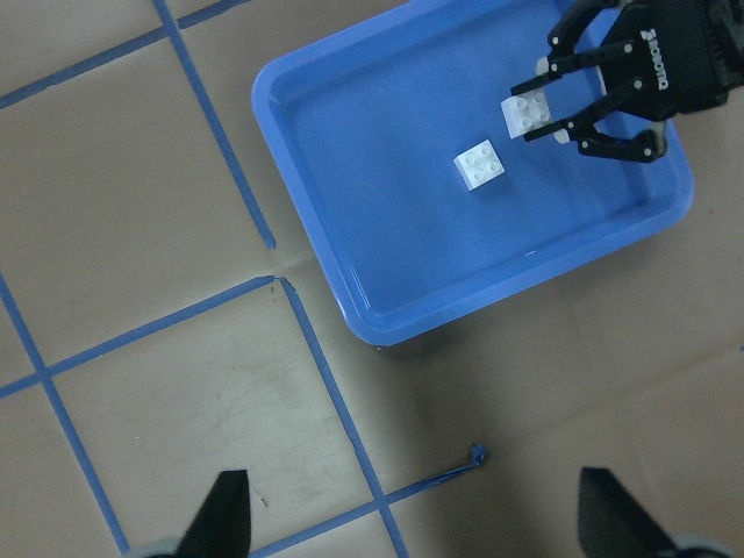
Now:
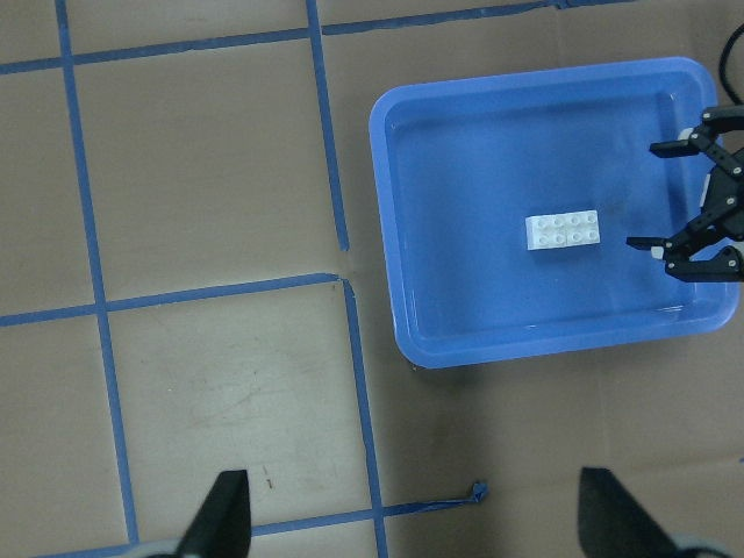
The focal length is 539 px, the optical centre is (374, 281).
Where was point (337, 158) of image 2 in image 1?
[236, 154]
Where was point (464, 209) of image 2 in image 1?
[383, 169]
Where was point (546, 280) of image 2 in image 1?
[490, 219]
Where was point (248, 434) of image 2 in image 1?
[228, 460]
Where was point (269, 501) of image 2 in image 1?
[267, 520]
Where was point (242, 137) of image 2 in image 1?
[131, 161]
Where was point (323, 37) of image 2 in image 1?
[182, 32]
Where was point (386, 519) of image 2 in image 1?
[392, 506]
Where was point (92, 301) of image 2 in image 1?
[32, 371]
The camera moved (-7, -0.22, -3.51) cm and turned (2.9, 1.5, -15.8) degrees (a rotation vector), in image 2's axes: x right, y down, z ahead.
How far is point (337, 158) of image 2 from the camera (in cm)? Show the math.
Same point in image 1: (236, 154)
Lens distortion: small
Corrected for the turn = (236, 154) rotated by (-2.9, -1.5, 15.8) degrees = (259, 147)
Parallax in x = 259 − 337 = -78 px
Pixels from centre = 259 − 374 = -115 px
Depth = (focal length × move right − pixels from centre × move ahead) ÷ parallax = (539 × (-7) − (-115) × (-3.51)) ÷ (-78) = (-3773 − 403.65) ÷ (-78) = -4176.65 ÷ (-78) = 53.5 cm
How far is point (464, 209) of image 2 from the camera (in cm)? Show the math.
Same point in image 1: (383, 169)
Lens distortion: small
Corrected for the turn = (383, 169) rotated by (-2.9, -1.5, 15.8) degrees = (395, 202)
Parallax in x = 395 − 464 = -69 px
Pixels from centre = 395 − 374 = 21 px
Depth = (focal length × move right − pixels from centre × move ahead) ÷ parallax = (539 × (-7) − 21 × (-3.51)) ÷ (-69) = (-3773 − (-73.71)) ÷ (-69) = -3699.29 ÷ (-69) = 53.6 cm
